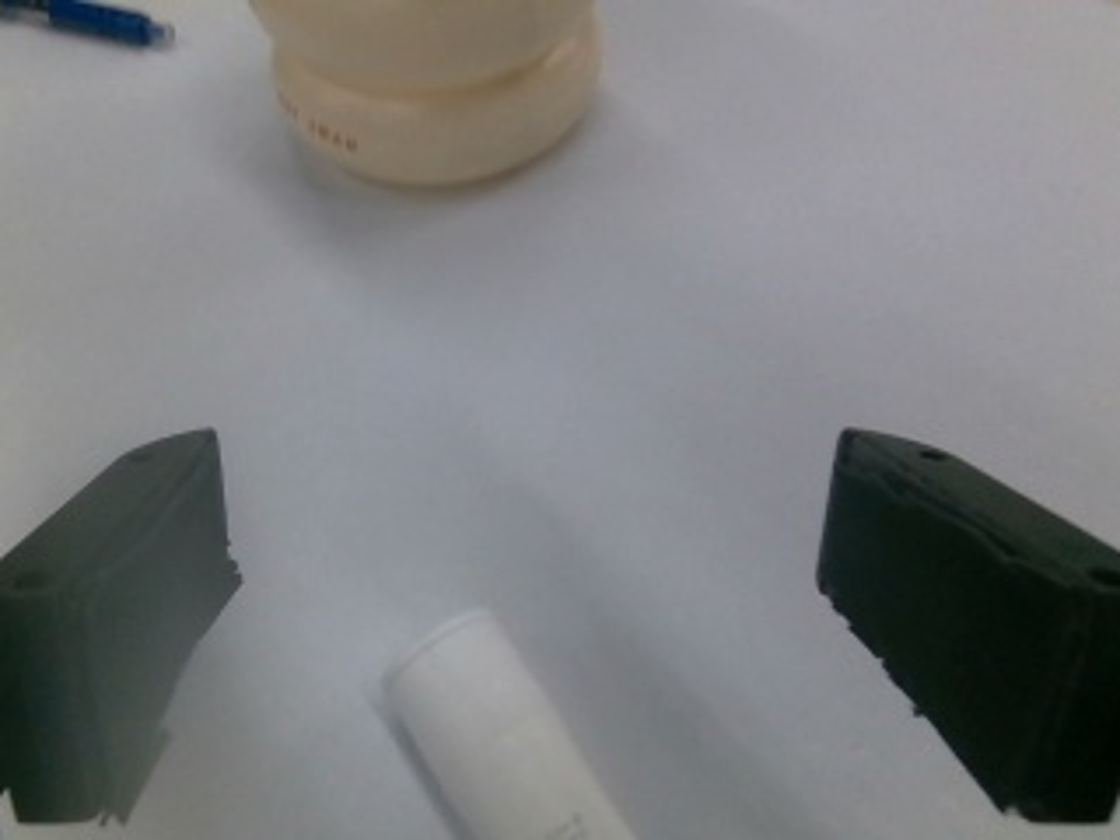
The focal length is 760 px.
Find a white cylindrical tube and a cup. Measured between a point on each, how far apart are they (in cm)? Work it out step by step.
White cylindrical tube: at (505, 736), depth ≈ 14.6 cm
Cup: at (432, 96), depth ≈ 20.2 cm
Difference across the image ≈ 14.8 cm
Depth difference = 20.2 − 14.6 = 5.6 cm
Distance = √(difference across the image² + depth difference²) = √(14.8² + 5.6²) = 15.8 cm
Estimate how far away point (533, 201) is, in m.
0.224
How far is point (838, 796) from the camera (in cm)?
13.6
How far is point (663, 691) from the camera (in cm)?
14.8
